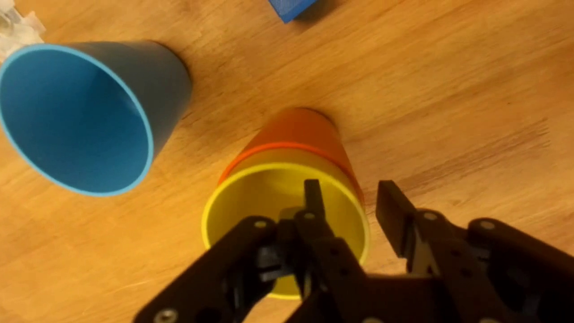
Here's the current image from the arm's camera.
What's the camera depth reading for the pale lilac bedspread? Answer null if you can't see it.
null

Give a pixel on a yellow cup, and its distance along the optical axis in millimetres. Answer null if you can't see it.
(264, 192), 221 mm

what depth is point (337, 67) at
214 mm.

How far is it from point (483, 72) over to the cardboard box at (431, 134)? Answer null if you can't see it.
null

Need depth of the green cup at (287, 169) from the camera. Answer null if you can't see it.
null

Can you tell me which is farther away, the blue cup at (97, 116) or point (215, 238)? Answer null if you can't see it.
The blue cup at (97, 116).

